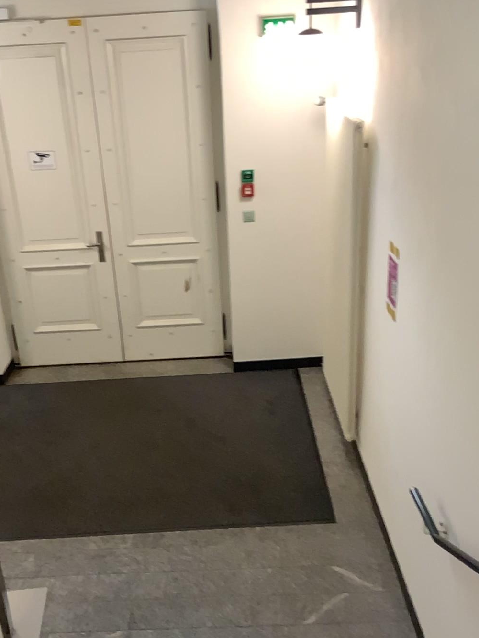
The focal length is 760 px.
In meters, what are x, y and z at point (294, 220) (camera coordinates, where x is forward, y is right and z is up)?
(4.71, 0.33, 0.60)

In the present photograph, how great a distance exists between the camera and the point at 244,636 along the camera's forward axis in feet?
11.7

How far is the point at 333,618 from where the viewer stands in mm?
3663

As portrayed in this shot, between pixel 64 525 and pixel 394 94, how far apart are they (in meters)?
2.91

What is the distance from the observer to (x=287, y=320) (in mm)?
5009

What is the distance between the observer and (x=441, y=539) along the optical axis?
2852 millimetres

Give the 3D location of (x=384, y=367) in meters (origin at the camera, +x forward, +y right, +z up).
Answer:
(3.83, 0.72, -0.24)

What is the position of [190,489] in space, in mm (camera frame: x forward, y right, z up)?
(4626, -300, -1039)

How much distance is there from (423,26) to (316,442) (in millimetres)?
2815

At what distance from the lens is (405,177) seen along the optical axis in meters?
3.28

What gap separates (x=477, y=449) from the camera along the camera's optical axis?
8.23 ft

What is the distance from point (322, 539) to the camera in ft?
13.8

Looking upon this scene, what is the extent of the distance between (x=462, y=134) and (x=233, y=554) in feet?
8.43

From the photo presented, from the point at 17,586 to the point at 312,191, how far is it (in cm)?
275

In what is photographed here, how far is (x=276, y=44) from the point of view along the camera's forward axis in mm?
4407

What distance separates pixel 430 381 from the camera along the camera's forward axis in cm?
301
